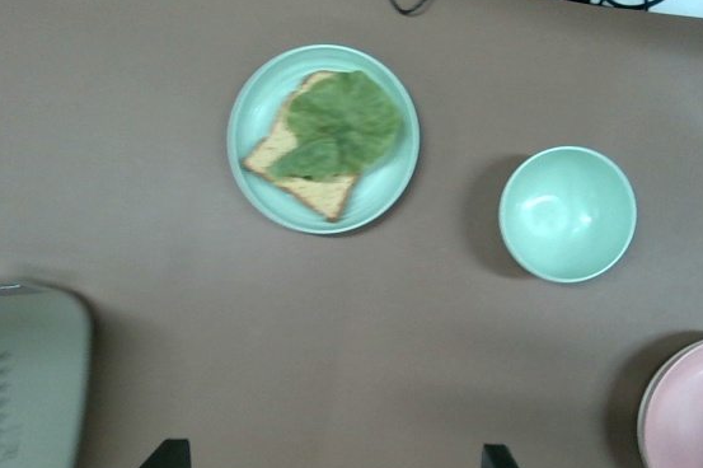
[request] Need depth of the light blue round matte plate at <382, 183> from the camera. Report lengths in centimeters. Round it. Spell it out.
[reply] Fifty-three centimetres.
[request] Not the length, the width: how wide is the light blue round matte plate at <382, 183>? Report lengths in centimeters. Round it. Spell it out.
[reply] Twenty centimetres.
